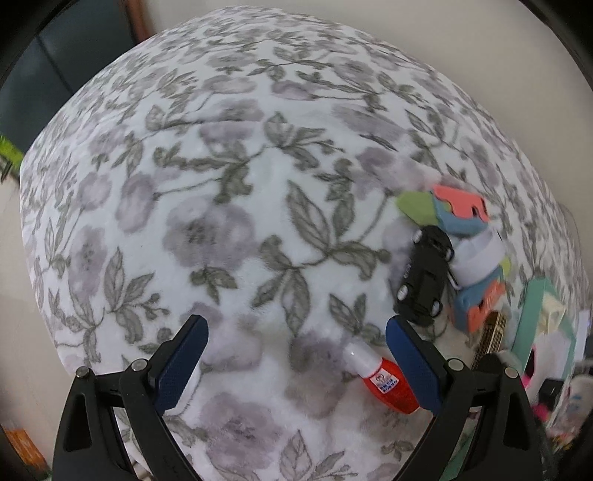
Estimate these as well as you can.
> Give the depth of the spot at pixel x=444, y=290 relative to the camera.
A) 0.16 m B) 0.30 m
A)
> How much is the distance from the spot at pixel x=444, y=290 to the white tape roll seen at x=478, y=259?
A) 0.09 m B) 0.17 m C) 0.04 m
C)
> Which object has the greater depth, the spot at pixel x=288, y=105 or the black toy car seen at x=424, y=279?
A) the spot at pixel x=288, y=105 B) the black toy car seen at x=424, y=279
A)
